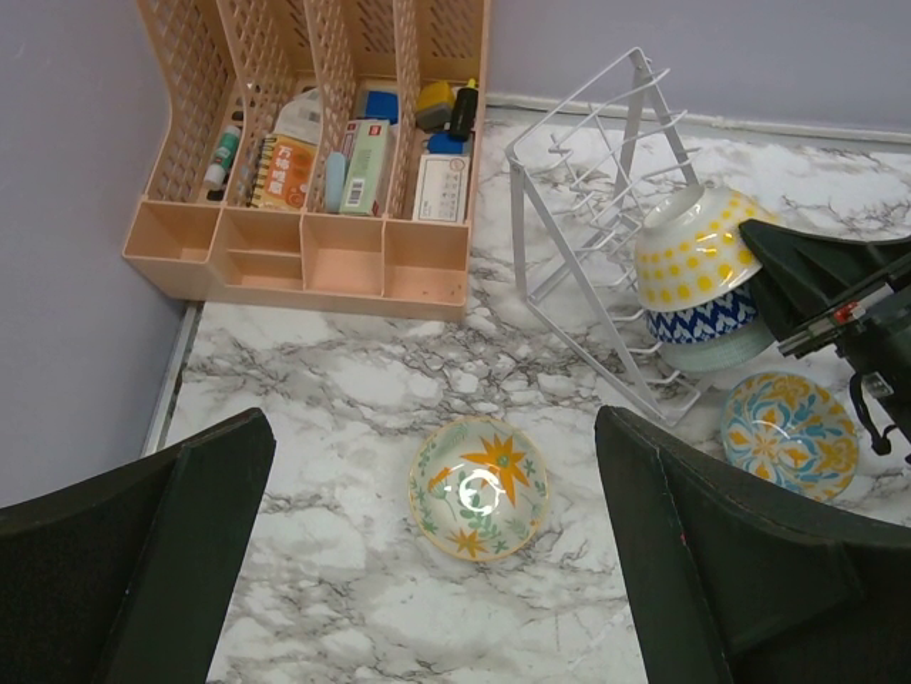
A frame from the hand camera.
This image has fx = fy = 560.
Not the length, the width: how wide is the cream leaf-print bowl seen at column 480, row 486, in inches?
roughly 4.7 inches
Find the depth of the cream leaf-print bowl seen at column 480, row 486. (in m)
roughly 0.522 meters
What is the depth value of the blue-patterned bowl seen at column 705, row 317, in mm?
roughly 443 millimeters
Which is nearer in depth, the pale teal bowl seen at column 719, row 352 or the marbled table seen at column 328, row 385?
the pale teal bowl
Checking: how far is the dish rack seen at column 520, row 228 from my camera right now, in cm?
roughly 48.8 centimeters
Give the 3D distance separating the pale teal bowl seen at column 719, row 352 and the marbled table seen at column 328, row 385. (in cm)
roughly 36.7 centimeters
